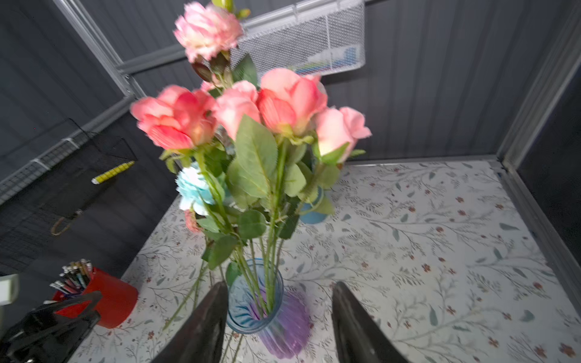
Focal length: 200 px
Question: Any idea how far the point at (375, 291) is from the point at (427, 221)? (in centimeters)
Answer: Approximately 22.1 centimeters

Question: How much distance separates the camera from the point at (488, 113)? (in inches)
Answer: Approximately 21.4 inches

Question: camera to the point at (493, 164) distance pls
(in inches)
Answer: Approximately 22.7 inches

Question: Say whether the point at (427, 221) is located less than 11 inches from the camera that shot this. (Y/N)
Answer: N

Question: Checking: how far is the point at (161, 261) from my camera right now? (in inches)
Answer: Approximately 27.0 inches

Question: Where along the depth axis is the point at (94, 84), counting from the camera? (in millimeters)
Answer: Approximately 678 millimeters

